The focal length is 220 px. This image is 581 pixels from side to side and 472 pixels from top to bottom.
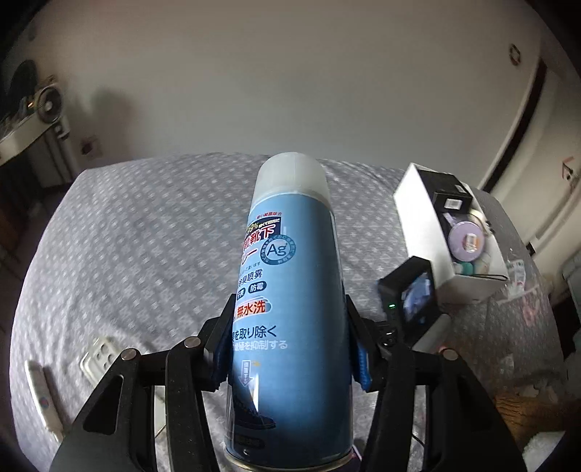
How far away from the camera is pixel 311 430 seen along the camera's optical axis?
2.16 inches

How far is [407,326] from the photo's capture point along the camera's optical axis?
0.225 metres

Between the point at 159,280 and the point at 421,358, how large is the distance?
36.8cm

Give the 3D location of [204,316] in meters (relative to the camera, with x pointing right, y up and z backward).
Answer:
(-0.122, -0.113, -0.301)

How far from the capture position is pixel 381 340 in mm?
77

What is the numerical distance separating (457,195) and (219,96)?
103.6 centimetres

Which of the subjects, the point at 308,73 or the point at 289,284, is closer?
the point at 289,284

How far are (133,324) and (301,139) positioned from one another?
3.546 feet

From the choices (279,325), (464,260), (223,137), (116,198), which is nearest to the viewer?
(279,325)

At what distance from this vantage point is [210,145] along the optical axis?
1.069 meters

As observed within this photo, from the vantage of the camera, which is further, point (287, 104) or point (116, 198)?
point (287, 104)

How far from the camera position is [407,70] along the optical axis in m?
0.731

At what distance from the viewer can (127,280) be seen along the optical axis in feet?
1.013

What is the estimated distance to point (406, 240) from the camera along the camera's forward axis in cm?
43.9

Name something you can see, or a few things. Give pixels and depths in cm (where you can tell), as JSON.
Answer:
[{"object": "blue spray can", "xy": [290, 320], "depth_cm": 7.6}, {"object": "grey patterned bedspread", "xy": [145, 232], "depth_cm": 37.2}, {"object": "lilac round tin", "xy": [466, 239], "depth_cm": 31.2}, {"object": "white bottle", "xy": [41, 393]}, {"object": "black carton", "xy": [452, 202], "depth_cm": 35.5}, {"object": "white box", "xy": [417, 225], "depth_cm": 40.3}]

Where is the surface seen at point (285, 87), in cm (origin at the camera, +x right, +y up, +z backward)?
(-0.6, 70.7, -85.7)

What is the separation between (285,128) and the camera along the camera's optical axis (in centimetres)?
102.1

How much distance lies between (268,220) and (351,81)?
1069 millimetres
